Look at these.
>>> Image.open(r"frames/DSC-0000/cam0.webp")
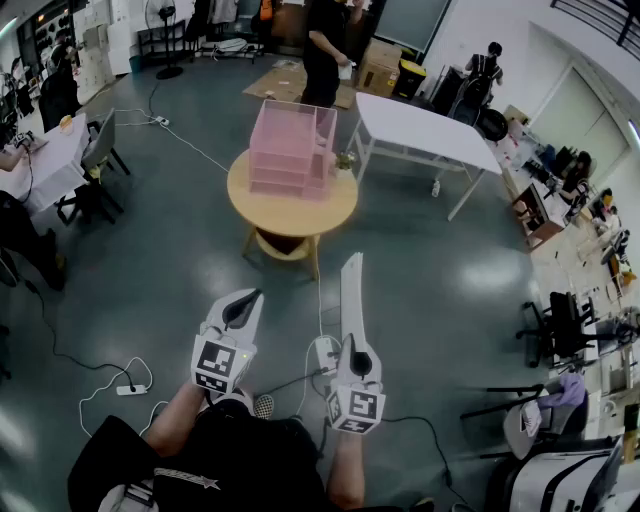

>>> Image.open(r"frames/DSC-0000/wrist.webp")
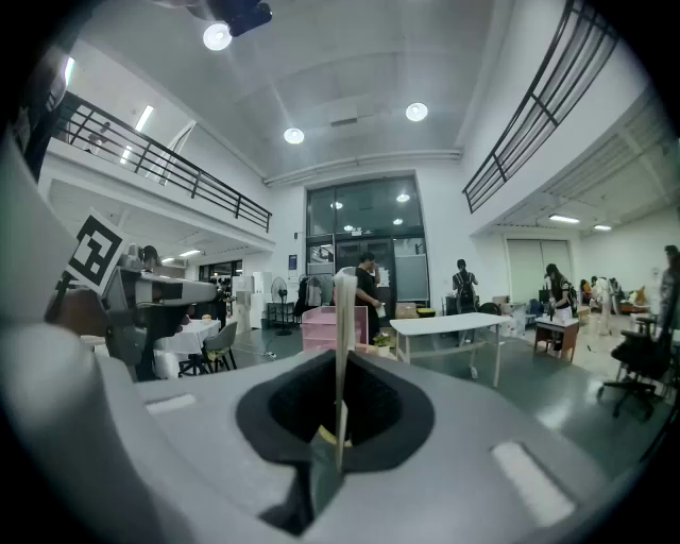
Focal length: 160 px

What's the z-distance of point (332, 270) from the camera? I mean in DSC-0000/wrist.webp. 463cm.
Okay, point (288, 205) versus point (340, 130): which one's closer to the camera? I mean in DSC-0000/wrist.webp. Point (340, 130).
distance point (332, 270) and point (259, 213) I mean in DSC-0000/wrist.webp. 282cm.
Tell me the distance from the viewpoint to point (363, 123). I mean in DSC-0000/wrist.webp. 313cm.
